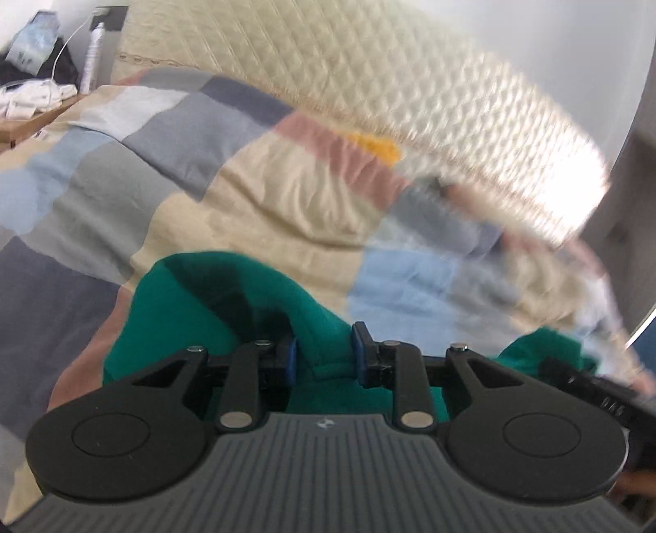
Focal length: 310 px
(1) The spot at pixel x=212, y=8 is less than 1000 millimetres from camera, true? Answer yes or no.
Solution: Yes
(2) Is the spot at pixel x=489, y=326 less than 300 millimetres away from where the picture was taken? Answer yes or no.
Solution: No
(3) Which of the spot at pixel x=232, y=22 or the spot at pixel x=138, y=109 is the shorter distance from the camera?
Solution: spot at pixel x=138, y=109
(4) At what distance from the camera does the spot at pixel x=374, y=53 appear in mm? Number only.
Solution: 635
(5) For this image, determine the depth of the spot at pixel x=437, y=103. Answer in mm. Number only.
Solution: 710
